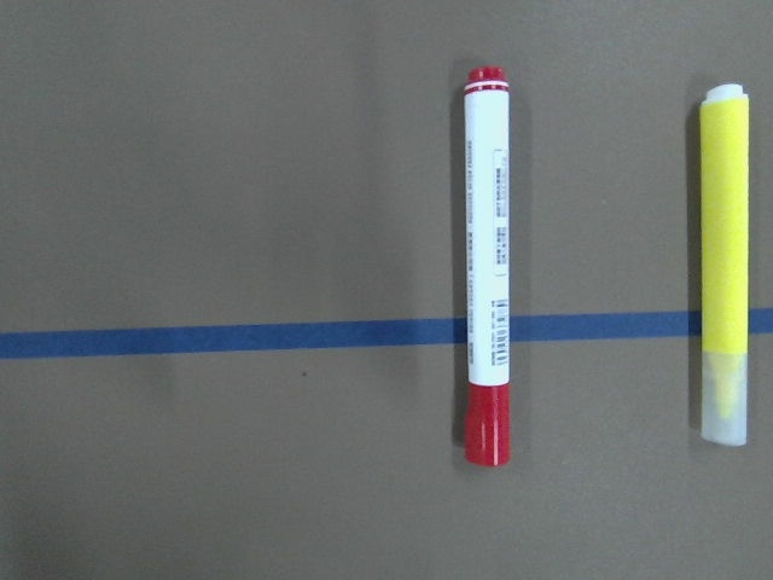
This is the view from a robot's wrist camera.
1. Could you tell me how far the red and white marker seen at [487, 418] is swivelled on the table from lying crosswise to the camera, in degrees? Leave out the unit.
89
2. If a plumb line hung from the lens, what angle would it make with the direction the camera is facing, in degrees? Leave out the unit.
6
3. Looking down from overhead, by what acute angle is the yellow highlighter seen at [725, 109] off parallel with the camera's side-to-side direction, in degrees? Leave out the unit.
86
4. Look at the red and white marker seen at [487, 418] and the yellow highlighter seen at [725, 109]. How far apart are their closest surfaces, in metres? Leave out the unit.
0.074
